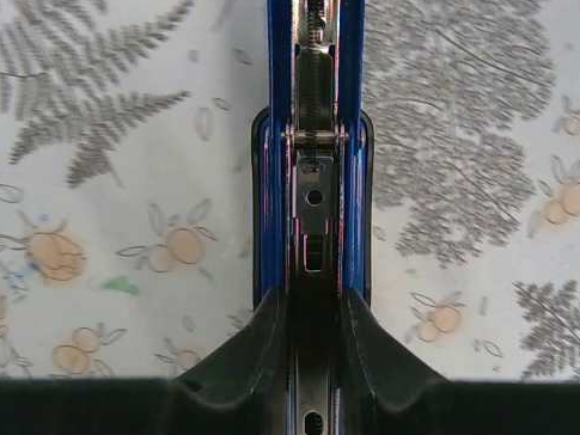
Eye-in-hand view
Q: Next, the distance between the spot at pixel (191, 139) and the spot at pixel (237, 152). Answer in centimetres. Format: JSON
A: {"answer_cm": 1.5}
Q: Give me the depth of the spot at pixel (110, 38). Answer in centimetres. Format: JSON
A: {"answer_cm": 14.6}
Q: How far apart are the spot at pixel (566, 22) and the spot at pixel (495, 285) in real space, point to point, in centimetres? Format: JSON
A: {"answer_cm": 8.7}
Q: Checking: how far is the spot at pixel (160, 16) from the spot at pixel (69, 19), in centimetres? Format: JSON
A: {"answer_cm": 2.7}
Q: Estimate depth: the spot at pixel (566, 22). Answer in centimetres. Format: JSON
A: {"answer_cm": 14.0}
Q: What's the depth to the spot at pixel (495, 285), in centimetres? Format: JSON
A: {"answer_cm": 16.0}
Q: Less than 30 centimeters from the camera: is that where the spot at pixel (237, 152) is? Format: JSON
A: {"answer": true}
Q: Checking: how far is the spot at pixel (191, 139) from my camera right now, in centimetres? Format: JSON
A: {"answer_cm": 15.2}
